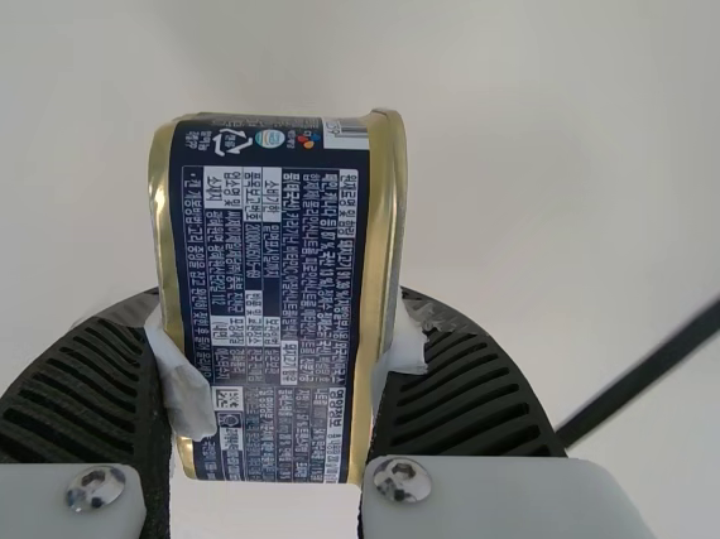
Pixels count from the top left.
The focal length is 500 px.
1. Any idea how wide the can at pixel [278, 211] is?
To fit around the can at pixel [278, 211], the fingers should spread 4.5 cm.
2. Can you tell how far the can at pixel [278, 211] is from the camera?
As far as I can tell, the can at pixel [278, 211] is 8.9 cm from the camera.
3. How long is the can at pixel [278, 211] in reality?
At its longest, the can at pixel [278, 211] measures roughly 7.8 cm.
